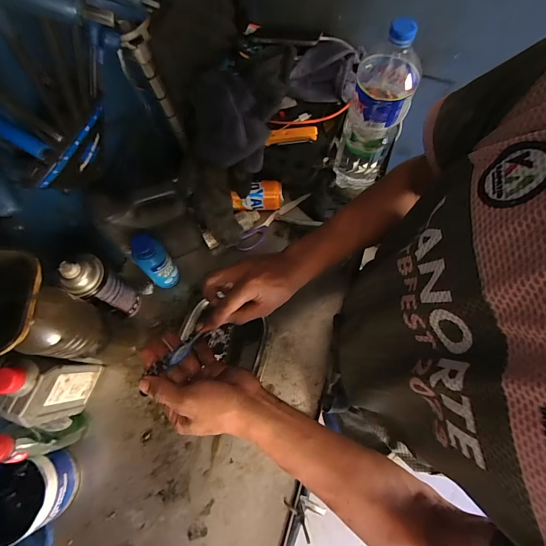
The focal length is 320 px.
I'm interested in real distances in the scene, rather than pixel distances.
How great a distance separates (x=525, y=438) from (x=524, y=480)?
0.026 m

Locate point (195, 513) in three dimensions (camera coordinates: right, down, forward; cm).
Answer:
(-11.7, 36.2, 49.8)

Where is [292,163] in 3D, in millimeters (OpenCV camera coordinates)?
(37, -211, 599)

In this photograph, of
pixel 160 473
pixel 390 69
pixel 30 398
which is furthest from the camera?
pixel 160 473

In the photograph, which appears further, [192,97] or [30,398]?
[192,97]

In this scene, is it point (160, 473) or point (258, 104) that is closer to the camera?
point (160, 473)

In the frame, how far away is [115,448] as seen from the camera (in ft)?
1.709

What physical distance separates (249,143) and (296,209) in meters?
0.162

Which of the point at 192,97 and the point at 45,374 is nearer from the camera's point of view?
the point at 45,374

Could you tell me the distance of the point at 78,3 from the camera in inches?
7.31

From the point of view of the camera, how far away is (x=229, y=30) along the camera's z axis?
66.8 centimetres

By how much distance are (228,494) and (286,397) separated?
0.164m

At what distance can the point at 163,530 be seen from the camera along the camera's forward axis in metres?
0.490

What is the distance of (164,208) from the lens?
46.7 cm

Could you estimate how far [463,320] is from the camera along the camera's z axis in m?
0.242

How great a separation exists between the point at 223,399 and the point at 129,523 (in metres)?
0.334

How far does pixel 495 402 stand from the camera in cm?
21.0

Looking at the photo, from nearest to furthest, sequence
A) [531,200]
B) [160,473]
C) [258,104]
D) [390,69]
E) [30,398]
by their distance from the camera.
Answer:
1. [531,200]
2. [30,398]
3. [390,69]
4. [160,473]
5. [258,104]

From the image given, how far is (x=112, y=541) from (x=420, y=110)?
1066 millimetres

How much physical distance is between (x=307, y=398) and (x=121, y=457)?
0.311 m

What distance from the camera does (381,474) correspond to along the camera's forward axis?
0.355 metres

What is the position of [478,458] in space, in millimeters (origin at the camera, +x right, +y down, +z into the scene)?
(143, 129, 227)

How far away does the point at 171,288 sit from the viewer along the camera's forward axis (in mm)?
597
